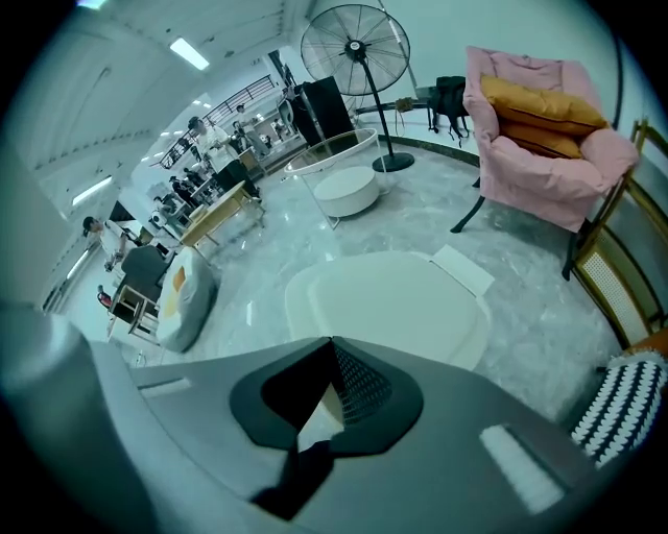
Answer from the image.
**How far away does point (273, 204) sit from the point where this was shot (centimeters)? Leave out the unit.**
185.4

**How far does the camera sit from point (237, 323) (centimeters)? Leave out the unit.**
88.2

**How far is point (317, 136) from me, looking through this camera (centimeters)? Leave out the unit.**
246.6

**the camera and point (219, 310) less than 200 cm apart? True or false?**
true

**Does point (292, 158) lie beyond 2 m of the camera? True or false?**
true

